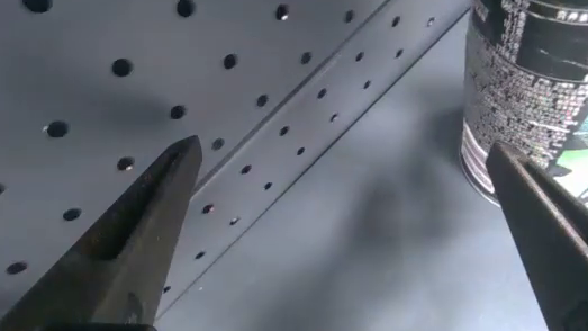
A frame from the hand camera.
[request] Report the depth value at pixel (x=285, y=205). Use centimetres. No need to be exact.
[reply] ~20 centimetres
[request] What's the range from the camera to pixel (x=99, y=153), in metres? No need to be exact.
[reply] ~0.12 metres
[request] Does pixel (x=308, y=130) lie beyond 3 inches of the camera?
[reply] Yes
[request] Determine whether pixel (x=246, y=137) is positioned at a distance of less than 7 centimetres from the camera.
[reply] No
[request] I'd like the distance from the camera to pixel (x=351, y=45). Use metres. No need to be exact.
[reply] ~0.16 metres
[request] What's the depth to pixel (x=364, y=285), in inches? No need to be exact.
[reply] ~7 inches
